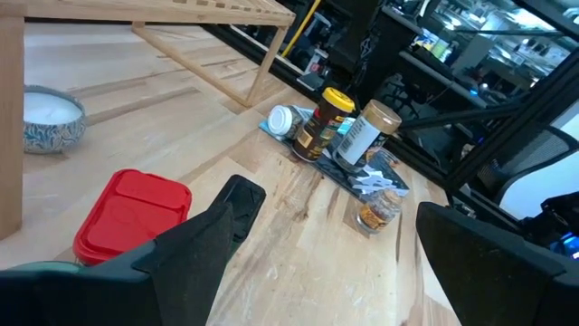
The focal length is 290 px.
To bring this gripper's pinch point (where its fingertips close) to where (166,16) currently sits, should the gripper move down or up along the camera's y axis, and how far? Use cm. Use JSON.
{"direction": "up", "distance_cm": 12.0}

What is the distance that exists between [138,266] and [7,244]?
20.1 centimetres

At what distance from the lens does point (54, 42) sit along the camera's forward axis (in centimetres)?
37.6

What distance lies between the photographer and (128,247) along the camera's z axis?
0.143 meters

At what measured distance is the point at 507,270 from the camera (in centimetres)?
6.5

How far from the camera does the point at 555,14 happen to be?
9.079 ft

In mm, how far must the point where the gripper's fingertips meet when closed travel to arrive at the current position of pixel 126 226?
106

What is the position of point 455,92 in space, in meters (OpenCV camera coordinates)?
(0.515, -0.232, 0.917)

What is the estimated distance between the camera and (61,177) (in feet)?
0.795

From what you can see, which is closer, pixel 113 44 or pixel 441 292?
pixel 441 292

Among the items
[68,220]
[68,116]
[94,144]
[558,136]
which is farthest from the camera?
[558,136]

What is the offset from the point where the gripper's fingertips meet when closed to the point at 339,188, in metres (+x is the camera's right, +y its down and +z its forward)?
(0.064, 0.016, 0.348)

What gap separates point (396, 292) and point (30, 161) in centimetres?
38.6

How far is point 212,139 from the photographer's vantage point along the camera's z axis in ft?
1.281

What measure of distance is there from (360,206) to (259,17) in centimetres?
29.5

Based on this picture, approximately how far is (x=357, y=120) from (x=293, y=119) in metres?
0.100

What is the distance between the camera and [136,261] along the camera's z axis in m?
0.064

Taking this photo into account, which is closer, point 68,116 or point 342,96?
point 68,116

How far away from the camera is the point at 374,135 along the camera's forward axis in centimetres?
44.1

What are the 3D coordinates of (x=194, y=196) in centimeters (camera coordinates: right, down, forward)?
(-10.0, 3.0, 29.9)

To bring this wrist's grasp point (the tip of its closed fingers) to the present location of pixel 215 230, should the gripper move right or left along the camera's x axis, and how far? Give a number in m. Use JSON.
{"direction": "left", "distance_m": 0.034}

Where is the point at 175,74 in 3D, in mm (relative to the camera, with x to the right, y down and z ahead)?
(-187, -148, 470)

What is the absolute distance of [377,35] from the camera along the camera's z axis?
94.9 centimetres

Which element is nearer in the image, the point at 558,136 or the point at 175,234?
the point at 175,234

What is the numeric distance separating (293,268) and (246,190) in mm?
117

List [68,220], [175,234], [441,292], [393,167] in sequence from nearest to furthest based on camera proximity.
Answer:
[175,234]
[68,220]
[441,292]
[393,167]

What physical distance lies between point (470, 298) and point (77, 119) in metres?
0.304
